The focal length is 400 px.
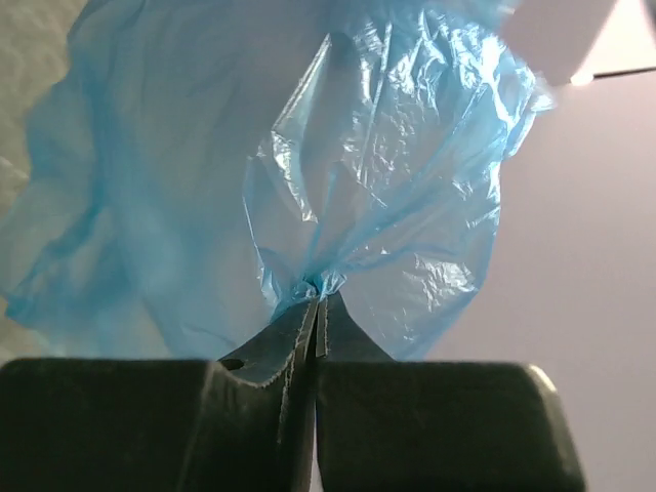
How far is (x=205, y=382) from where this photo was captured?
37 millimetres

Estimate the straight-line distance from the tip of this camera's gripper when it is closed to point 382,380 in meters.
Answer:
0.117

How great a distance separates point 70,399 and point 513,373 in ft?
0.123

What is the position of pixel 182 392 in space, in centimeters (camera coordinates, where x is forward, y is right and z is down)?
(3.2, -1.2, 1.2)

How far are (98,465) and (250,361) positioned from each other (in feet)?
0.170

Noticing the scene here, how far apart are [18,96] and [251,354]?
421 mm

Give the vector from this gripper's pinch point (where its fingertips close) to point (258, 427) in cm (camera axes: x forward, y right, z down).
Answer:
(-9.6, -0.5, 0.6)

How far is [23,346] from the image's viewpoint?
346 millimetres

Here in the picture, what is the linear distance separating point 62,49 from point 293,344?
1.614 ft

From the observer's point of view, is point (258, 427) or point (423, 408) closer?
point (423, 408)

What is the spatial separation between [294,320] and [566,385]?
558mm

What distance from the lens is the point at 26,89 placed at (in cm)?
37.4

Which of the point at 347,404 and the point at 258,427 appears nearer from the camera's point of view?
the point at 347,404

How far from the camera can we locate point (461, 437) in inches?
1.18

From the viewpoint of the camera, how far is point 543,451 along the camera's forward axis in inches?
1.16

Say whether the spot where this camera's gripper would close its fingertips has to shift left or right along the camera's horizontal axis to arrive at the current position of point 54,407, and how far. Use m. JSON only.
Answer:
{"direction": "left", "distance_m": 0.018}

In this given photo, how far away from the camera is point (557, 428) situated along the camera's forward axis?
3.0cm

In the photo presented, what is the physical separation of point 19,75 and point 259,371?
1.453 ft

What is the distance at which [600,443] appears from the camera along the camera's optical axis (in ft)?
1.730

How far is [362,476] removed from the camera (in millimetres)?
29

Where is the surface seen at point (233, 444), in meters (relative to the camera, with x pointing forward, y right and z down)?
(0.044, -0.011, 0.022)

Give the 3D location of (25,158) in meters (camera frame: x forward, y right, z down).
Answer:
(0.369, -0.287, -0.079)

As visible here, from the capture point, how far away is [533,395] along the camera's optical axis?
32 millimetres
